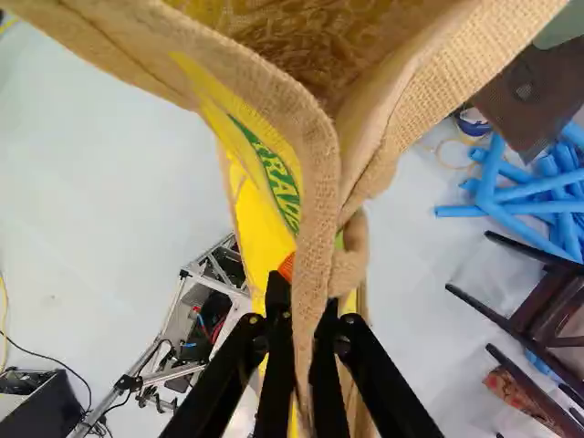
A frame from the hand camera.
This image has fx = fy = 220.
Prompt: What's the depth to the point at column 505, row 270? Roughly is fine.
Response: Depth: 117 cm.

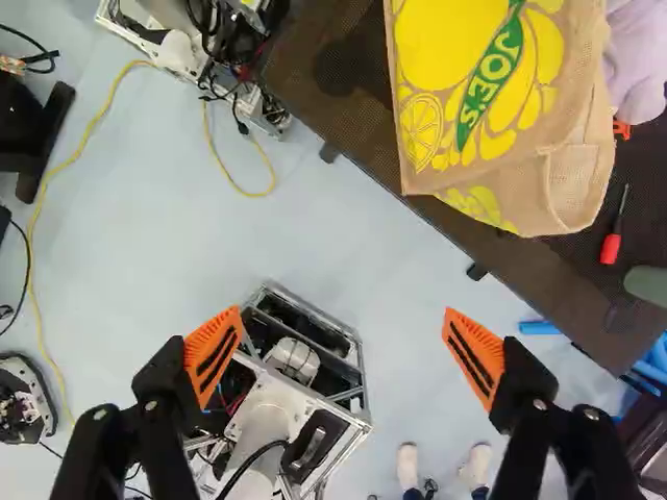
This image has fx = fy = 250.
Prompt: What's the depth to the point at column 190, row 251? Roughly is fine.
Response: Depth: 120 cm.

